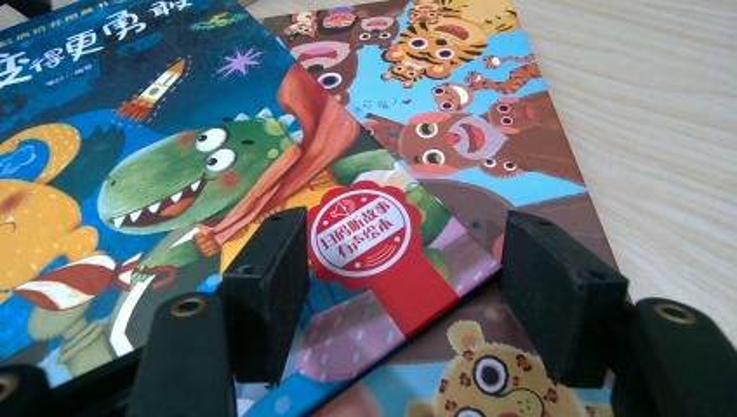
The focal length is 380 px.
> Between the spot at (355, 158) and the spot at (569, 285), how far is it, in cm? A rough figure will do. Spell it out.
seven centimetres
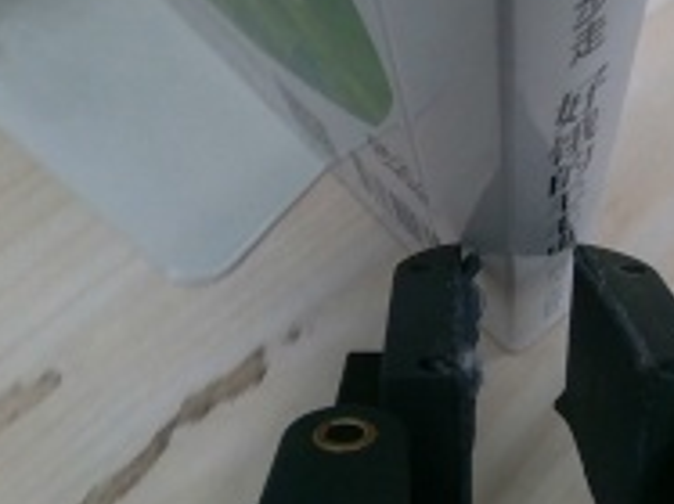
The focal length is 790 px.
> Between the spot at (452, 491) and the spot at (358, 268), how far is it, in cm? A rough figure will do. Spell it out.
seven centimetres
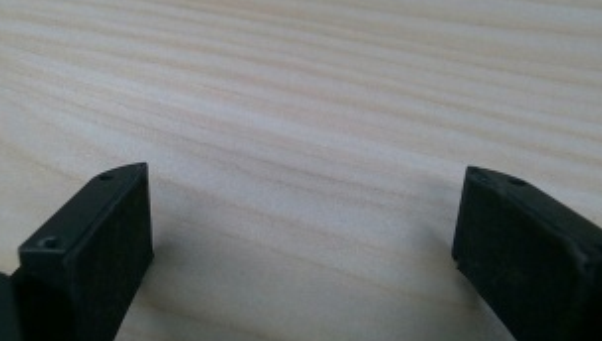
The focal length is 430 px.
> Between the spot at (391, 42) and the spot at (107, 334), how far is it, in cm? A rough figure will do. Spell it out.
twelve centimetres
